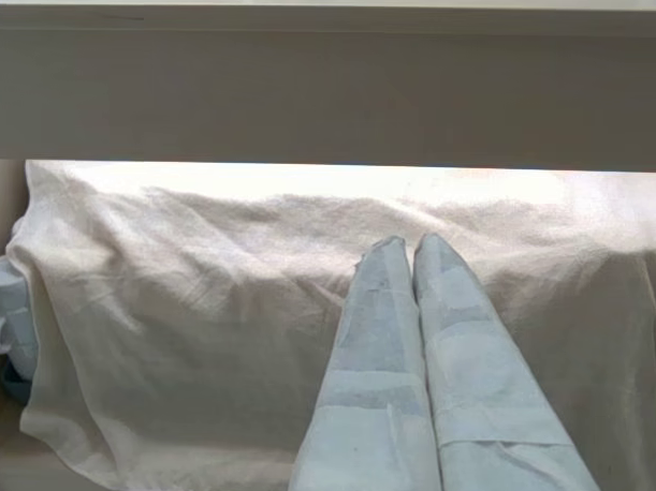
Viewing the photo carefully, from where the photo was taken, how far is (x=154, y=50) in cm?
42.0

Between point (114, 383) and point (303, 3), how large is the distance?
1.649 ft

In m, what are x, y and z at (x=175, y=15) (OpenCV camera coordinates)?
(-0.084, -0.127, 0.402)

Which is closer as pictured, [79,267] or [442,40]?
[442,40]

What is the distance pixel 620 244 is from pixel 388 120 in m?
0.33

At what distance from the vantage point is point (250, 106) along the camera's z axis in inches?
17.24

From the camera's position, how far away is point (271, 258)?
719 millimetres

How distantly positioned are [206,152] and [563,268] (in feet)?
1.21

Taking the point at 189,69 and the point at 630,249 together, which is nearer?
the point at 189,69

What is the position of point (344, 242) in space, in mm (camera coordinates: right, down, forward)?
(17, -1, 725)

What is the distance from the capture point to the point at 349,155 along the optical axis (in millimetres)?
455

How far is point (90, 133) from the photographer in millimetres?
464

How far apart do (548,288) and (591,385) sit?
0.11m

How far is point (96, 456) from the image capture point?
2.463ft

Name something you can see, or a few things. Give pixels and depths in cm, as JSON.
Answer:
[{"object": "cloth", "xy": [178, 332], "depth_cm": 72.9}]

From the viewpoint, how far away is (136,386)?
0.75 m

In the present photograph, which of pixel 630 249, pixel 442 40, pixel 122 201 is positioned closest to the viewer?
pixel 442 40

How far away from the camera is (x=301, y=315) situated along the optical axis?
70.3 centimetres
